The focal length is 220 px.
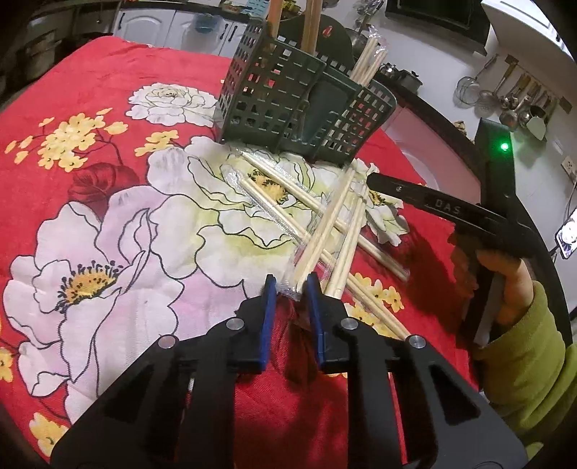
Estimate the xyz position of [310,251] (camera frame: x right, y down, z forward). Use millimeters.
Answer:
(15, 15, 151)

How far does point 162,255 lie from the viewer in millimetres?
102

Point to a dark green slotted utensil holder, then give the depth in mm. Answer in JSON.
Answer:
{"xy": [288, 94], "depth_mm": 172}

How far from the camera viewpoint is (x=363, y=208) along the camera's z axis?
224mm

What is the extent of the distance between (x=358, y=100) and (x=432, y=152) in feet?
1.335

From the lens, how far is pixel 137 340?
7.1cm

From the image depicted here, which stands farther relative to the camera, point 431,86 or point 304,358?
point 431,86

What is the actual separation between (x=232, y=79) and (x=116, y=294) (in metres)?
0.197

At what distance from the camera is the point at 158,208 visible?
0.382 feet

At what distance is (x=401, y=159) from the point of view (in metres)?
0.448

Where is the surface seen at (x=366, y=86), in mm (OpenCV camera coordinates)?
(101, -186, 232)

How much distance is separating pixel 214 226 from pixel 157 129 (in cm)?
11.6

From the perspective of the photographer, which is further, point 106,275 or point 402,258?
point 402,258

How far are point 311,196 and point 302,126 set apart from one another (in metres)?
0.078

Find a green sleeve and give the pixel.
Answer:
(519, 346)

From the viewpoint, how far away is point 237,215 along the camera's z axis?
0.143 metres

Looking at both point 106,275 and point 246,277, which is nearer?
point 106,275

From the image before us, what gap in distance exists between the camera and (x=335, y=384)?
10.1 cm

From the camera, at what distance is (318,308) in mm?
89
